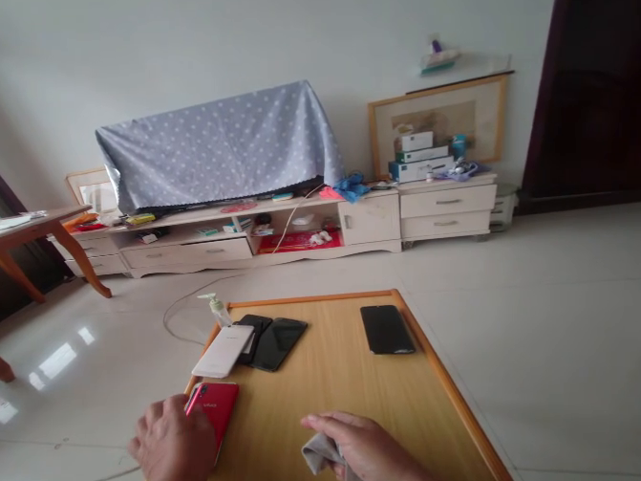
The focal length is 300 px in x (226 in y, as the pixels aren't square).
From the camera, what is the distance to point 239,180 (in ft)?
6.115

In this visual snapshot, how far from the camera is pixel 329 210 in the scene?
81.68 inches

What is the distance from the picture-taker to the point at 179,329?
1.560 meters

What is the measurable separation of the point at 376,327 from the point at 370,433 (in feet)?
0.942

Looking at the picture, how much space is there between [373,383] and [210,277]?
1785 mm

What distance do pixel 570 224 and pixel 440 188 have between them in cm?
96.8

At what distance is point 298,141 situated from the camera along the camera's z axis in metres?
1.739

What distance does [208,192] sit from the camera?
190.0cm

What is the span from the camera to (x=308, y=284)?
167.4 centimetres

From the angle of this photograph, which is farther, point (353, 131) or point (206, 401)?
point (353, 131)

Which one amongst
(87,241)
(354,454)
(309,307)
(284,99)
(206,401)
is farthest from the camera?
(87,241)

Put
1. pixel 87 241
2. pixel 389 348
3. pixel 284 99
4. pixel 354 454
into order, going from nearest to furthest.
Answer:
pixel 354 454 → pixel 389 348 → pixel 284 99 → pixel 87 241

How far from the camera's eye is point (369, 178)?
2.155 meters

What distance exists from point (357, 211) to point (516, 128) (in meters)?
1.102

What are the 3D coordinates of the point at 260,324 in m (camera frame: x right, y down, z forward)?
(-0.137, 0.248, 0.661)

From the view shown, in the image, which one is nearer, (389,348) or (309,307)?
(389,348)

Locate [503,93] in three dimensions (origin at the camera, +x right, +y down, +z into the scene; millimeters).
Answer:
(933, -1028, 1857)

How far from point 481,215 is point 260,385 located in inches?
69.44

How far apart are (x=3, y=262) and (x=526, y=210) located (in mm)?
3698

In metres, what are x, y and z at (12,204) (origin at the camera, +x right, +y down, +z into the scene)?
(-2.483, -0.394, 2.049)

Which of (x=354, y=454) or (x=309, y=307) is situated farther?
(x=309, y=307)

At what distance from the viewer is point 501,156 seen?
80.27 inches

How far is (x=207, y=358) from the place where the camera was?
0.547 meters
